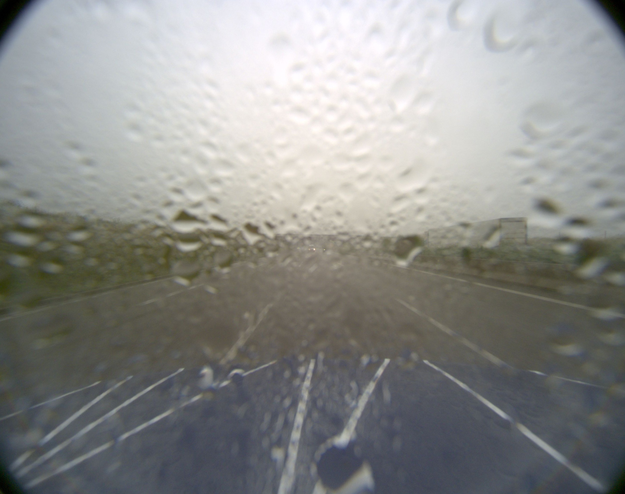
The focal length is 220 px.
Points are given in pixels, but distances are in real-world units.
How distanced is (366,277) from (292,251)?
8170 mm

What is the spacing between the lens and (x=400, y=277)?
1089cm

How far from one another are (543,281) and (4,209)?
35144mm

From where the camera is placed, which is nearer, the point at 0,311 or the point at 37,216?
the point at 0,311

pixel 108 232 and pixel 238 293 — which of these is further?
pixel 108 232

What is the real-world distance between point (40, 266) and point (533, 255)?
2198 cm

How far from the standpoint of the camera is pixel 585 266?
6.37 metres

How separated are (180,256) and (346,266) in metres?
17.1

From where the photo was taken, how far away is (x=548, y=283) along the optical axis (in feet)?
22.2

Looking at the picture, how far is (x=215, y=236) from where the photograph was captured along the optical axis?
40.5 metres

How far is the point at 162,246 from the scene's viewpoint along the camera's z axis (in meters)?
22.5

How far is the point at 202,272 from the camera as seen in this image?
1646cm

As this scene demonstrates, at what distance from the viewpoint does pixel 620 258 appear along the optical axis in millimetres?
5757

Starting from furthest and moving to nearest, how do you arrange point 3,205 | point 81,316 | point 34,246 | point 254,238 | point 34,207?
point 254,238 → point 34,207 → point 3,205 → point 34,246 → point 81,316

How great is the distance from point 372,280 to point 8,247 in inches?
714

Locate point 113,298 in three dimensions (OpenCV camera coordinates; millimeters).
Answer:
(-7338, 1813, 8034)

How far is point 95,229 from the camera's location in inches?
714

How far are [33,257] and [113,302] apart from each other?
8641 mm

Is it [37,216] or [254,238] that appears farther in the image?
[254,238]

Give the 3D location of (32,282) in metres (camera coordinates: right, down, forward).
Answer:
(-12.97, 1.51, 10.13)

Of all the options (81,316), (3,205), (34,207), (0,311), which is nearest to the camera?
(81,316)

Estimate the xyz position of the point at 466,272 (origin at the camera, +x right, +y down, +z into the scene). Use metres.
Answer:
(7.26, 1.09, 10.40)

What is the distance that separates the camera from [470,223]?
25756 mm
